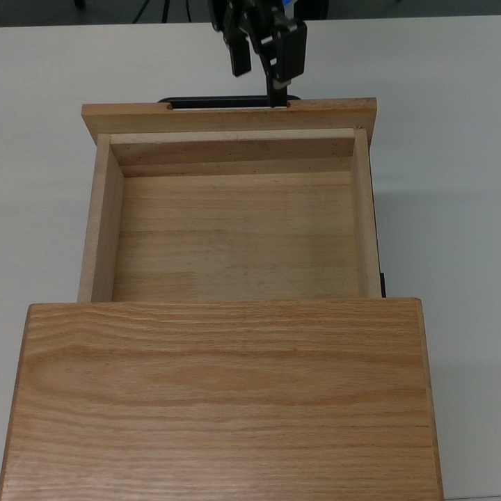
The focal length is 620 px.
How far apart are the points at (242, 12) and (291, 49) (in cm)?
5.9
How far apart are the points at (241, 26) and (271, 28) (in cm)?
4.2
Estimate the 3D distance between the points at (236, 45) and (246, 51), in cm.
1.6
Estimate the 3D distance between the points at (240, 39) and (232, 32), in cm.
2.2
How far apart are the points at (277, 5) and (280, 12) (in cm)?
0.7
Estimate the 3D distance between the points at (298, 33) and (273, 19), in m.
0.028
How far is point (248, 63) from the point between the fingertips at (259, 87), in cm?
3.4
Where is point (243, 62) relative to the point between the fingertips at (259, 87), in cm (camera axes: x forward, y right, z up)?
0.6, -1.8, 2.9
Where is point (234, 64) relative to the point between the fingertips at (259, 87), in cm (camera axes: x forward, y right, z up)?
0.0, -2.7, 2.5
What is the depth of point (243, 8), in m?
0.598
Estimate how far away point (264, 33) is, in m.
0.595
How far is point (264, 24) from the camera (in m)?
0.582
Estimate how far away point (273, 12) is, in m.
0.576
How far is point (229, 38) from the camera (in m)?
0.653
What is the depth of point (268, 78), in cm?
62.7
